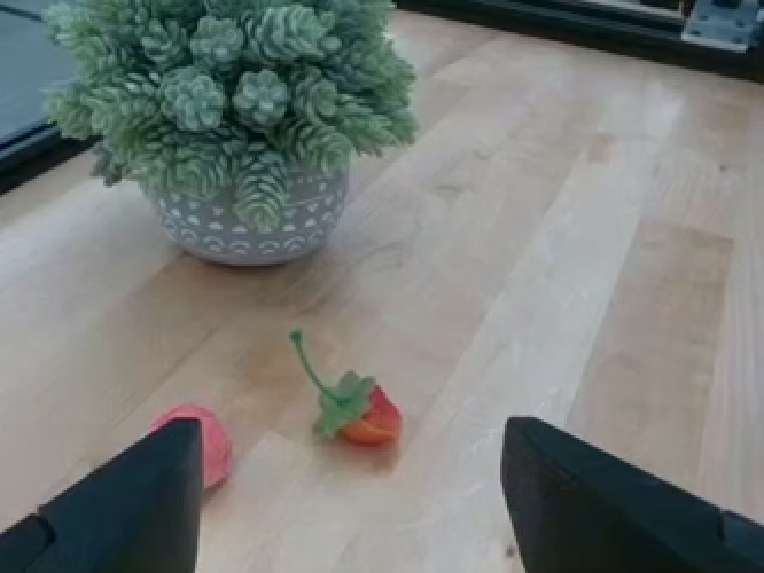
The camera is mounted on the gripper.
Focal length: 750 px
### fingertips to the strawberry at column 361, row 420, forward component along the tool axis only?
13.3 cm.

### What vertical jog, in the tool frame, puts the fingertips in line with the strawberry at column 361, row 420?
6.2 cm down.

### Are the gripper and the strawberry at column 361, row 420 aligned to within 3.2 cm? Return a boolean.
False

